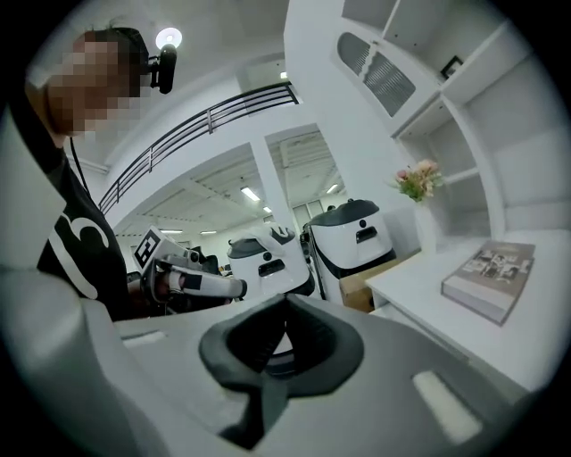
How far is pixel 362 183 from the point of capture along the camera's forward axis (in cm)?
123.7

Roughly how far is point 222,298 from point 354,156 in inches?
60.68

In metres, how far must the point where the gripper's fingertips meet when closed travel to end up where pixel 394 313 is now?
0.56

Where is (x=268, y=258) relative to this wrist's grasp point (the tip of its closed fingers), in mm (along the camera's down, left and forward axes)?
(138, 102, 710)

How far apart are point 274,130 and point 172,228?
176.74 inches

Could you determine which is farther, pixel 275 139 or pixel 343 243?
pixel 275 139

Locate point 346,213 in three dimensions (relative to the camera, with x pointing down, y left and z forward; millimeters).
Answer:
(-93, -401, 849)

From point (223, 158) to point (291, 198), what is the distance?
9.617 ft

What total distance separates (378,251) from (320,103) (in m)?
1.86

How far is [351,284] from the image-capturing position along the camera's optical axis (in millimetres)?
602

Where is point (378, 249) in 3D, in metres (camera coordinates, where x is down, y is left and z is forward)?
(0.150, -0.635, 0.813)

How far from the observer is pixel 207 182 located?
257.4 cm

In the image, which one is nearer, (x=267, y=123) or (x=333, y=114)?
(x=333, y=114)

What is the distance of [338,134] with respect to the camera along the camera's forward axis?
130.8cm

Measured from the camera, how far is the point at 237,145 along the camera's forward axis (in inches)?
65.63

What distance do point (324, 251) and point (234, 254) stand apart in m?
0.63

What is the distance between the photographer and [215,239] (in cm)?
455.0

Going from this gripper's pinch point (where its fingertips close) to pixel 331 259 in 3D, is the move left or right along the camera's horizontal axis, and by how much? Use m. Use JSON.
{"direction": "right", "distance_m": 0.318}

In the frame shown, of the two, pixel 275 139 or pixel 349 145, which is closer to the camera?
pixel 349 145

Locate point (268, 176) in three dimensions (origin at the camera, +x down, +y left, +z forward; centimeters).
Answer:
(-66.0, 23.6, 165.0)

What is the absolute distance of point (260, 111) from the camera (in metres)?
1.91

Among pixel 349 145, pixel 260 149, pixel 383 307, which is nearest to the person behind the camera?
pixel 383 307

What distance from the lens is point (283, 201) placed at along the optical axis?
1634 millimetres

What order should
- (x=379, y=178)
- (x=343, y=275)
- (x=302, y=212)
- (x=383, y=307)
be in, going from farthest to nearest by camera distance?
(x=302, y=212)
(x=379, y=178)
(x=343, y=275)
(x=383, y=307)

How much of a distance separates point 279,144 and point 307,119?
2.100 ft

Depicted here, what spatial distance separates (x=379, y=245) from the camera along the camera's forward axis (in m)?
0.82

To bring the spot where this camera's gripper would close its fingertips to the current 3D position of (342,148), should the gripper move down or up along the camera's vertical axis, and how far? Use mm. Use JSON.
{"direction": "up", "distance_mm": 970}
